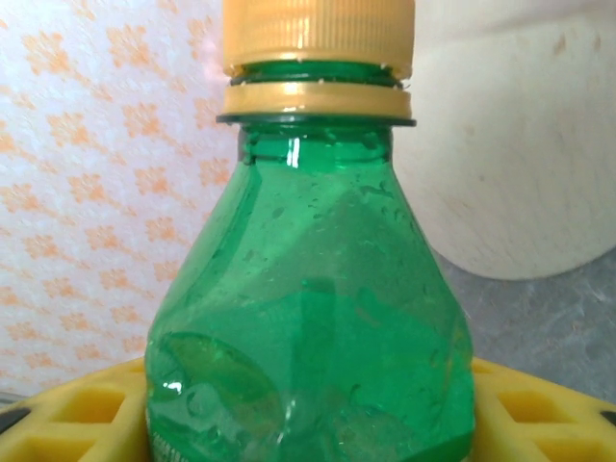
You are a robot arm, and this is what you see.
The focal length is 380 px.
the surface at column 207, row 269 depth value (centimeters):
6.5
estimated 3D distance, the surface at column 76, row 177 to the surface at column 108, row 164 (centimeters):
5.2
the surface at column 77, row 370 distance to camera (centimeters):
79.6
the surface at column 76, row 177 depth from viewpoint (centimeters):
54.1
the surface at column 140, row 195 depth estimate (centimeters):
57.9
